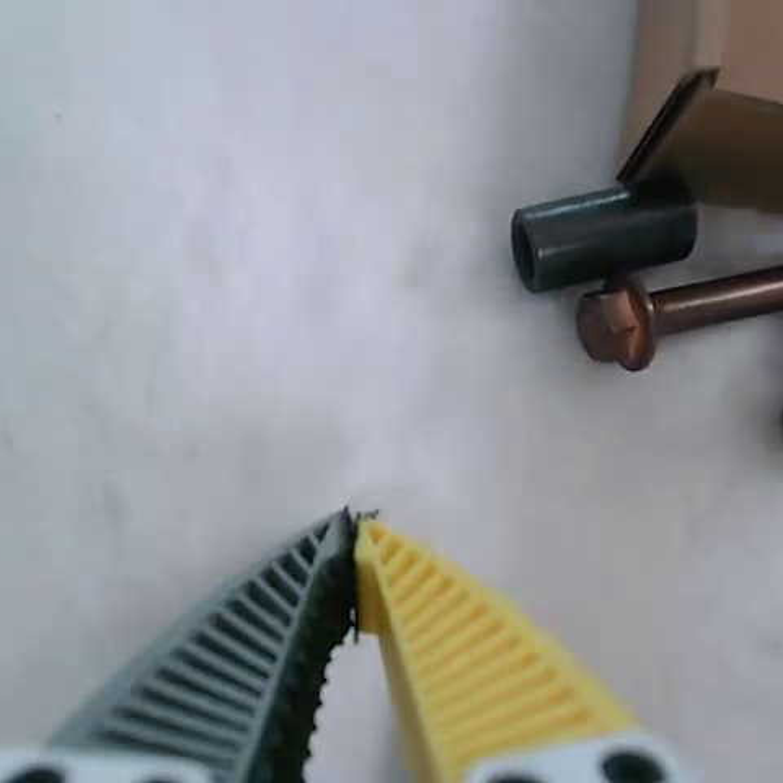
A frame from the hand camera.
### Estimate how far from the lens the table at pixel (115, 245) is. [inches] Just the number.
6.4

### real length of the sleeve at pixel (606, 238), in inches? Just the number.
1.5

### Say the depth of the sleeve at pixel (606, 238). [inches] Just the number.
5.9

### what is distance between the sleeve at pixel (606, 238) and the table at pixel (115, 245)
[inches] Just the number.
4.2

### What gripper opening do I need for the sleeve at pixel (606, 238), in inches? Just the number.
0.7

